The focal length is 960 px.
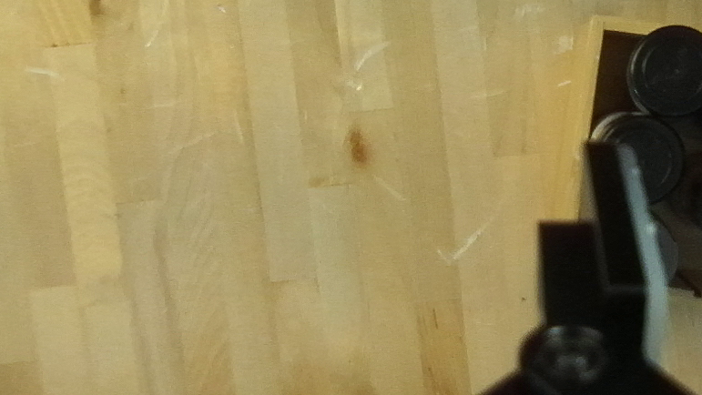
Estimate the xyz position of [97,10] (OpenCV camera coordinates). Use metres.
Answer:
(-0.145, -0.110, 0.589)

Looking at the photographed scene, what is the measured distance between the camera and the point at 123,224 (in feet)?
1.973

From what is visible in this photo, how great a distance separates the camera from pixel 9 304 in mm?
615

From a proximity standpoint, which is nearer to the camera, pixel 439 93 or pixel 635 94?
pixel 635 94

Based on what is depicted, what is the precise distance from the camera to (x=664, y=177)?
1.453 ft

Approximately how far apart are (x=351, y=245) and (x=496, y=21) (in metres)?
0.161

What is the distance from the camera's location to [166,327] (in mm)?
606

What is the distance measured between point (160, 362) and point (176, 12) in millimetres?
210

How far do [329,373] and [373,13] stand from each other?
0.220m

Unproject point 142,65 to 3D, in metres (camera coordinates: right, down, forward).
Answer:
(-0.120, -0.078, 0.589)

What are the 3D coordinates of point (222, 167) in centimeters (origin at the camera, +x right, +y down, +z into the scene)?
(-7.4, -1.8, 59.1)

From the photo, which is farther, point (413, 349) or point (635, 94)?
point (413, 349)

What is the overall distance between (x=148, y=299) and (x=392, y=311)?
0.479 ft

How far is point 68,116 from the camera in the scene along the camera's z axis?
1.961ft

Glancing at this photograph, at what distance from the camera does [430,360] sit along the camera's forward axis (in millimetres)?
590

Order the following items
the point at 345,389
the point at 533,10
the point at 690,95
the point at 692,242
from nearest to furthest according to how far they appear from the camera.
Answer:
the point at 690,95 → the point at 692,242 → the point at 533,10 → the point at 345,389

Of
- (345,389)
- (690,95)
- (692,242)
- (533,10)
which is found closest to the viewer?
(690,95)

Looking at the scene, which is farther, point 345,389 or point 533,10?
point 345,389

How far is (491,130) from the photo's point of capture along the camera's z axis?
1.868 ft

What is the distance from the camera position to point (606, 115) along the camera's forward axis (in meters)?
0.513

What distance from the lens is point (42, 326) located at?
614 mm

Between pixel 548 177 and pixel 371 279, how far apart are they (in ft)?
0.409

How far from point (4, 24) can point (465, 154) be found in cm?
27.9
